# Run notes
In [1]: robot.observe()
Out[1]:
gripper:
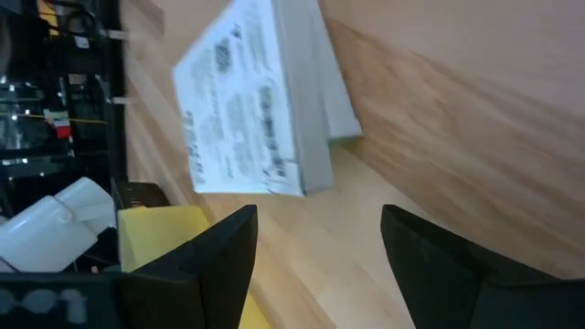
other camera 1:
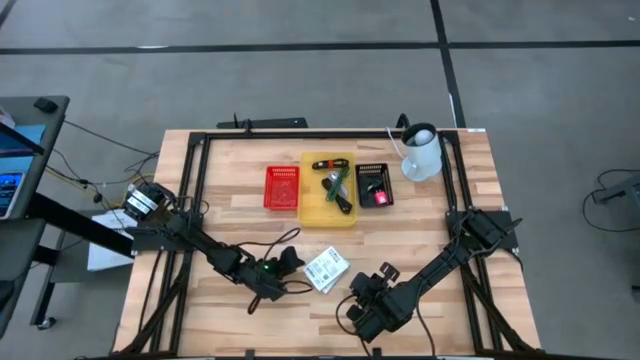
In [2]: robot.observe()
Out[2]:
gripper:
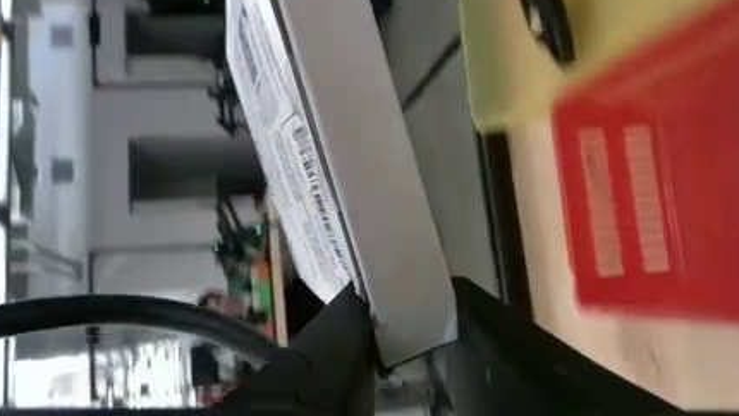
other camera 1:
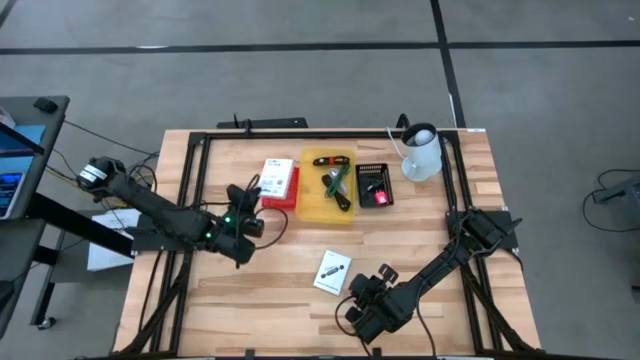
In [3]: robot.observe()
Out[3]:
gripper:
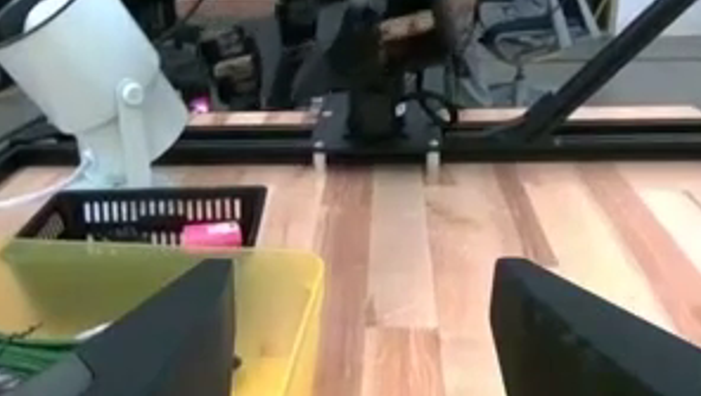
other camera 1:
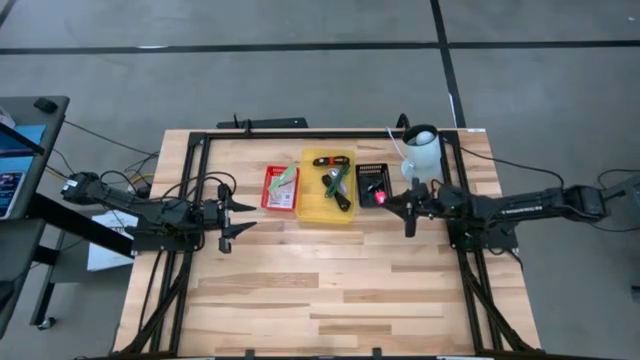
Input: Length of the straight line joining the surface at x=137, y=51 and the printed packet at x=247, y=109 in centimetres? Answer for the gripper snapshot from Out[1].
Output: 35.0
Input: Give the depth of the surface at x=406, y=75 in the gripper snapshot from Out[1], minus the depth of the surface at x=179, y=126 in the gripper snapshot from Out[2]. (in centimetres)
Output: -364.3
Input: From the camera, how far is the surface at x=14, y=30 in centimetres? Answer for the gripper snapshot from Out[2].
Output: 357.2
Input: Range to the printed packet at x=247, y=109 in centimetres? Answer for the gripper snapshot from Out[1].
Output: 12.7
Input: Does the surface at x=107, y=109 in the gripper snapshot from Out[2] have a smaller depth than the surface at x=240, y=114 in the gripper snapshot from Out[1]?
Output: No.
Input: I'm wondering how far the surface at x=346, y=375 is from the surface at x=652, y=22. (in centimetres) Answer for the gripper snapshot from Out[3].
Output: 47.4
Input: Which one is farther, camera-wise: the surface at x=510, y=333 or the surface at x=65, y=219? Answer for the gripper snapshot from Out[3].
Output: surface at x=65, y=219
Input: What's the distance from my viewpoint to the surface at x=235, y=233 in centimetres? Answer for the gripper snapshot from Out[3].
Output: 52.1
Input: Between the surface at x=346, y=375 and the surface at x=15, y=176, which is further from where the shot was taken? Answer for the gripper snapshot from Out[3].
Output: surface at x=15, y=176
